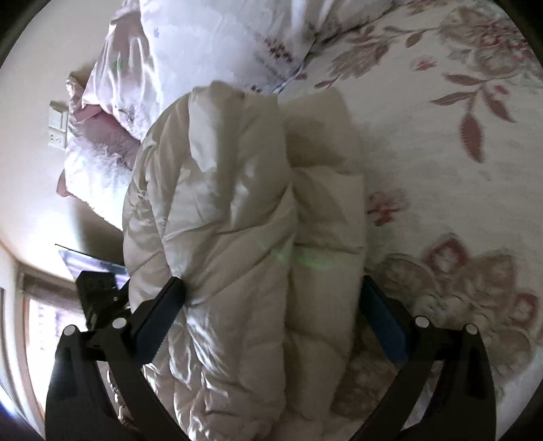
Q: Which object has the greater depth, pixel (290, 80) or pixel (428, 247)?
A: Pixel (290, 80).
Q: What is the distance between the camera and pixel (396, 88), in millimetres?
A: 128 mm.
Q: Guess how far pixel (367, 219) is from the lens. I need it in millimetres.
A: 131 mm.
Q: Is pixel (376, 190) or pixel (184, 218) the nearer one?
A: Pixel (184, 218).
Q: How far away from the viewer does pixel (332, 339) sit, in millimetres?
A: 95 mm.
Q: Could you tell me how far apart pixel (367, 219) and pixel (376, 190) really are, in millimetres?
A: 22 mm.
